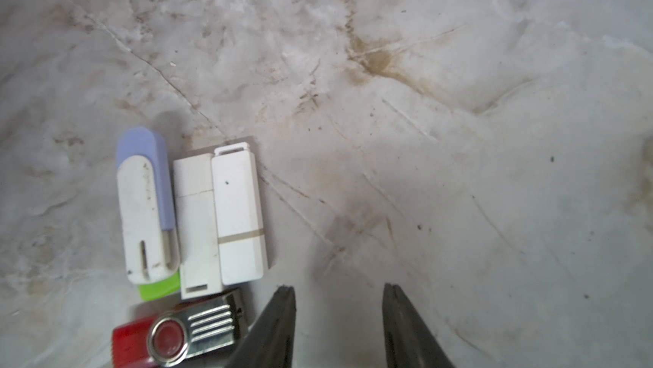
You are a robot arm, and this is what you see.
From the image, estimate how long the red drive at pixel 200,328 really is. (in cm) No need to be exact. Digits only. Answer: 5
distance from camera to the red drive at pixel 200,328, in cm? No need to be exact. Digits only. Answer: 10
